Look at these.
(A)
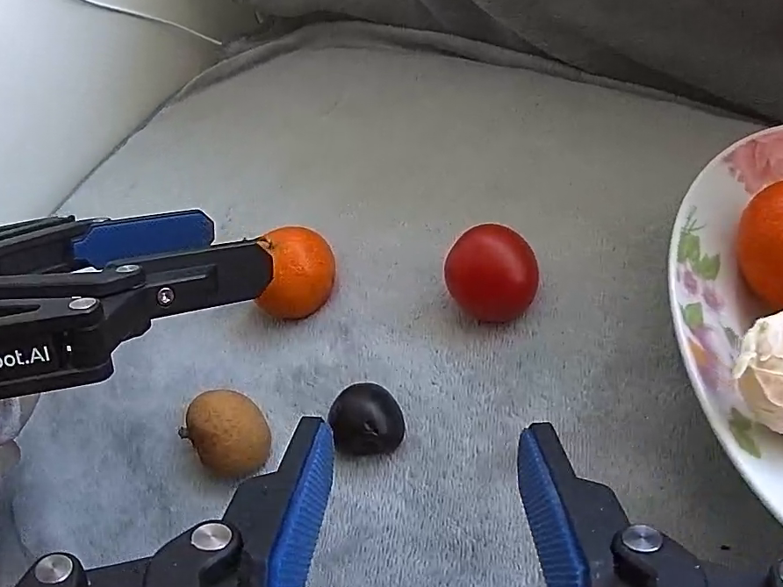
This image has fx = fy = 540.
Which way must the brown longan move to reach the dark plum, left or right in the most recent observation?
right
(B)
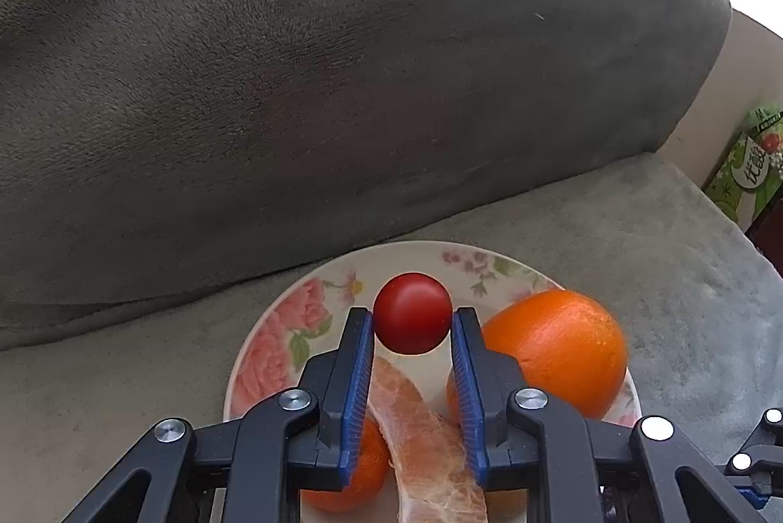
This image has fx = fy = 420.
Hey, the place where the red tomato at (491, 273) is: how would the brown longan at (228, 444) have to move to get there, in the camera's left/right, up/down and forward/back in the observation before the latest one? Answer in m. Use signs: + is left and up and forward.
[-0.082, +0.053, +0.015]
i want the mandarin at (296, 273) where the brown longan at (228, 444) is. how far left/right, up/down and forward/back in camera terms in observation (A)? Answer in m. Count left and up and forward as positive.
[+0.014, -0.055, -0.041]
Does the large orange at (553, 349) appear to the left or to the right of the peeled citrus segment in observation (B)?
right
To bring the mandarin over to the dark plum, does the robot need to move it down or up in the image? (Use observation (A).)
down
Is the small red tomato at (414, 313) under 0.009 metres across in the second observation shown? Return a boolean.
false
